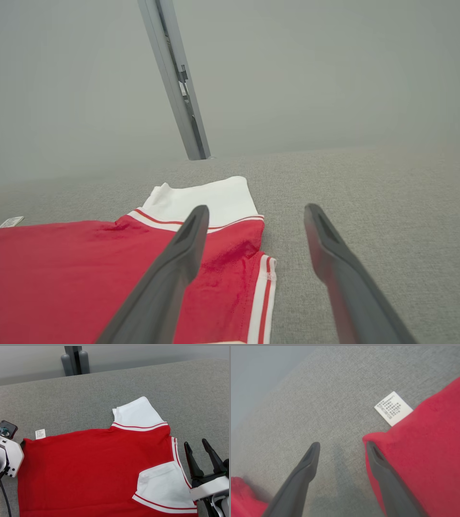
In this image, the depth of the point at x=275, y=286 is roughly 17 cm.
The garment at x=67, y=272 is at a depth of 22 cm.
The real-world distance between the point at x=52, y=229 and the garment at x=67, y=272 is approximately 9 cm.
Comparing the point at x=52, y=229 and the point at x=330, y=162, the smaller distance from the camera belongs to the point at x=52, y=229.
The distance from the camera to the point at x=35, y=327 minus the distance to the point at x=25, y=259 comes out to -7 cm.
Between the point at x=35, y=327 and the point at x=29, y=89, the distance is 76 cm.
